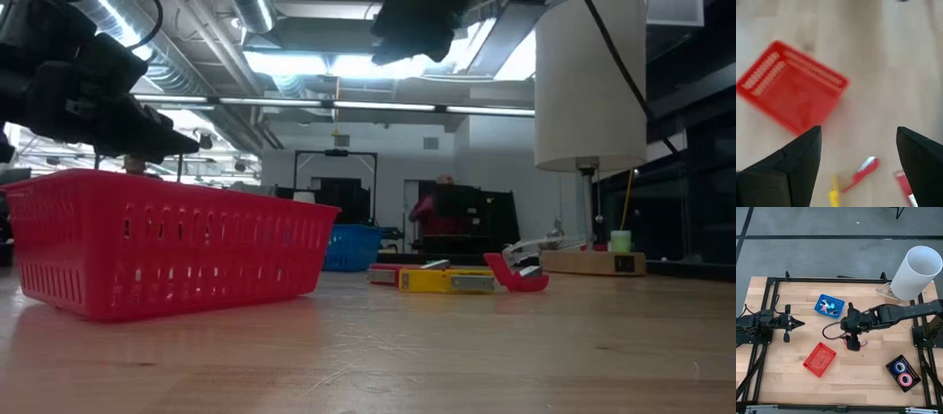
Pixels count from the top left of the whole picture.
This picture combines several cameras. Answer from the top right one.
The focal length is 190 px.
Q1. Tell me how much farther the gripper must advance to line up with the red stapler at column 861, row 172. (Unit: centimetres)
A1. 13.4 centimetres

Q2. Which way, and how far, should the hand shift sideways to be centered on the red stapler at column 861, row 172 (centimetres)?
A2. 1.7 centimetres right

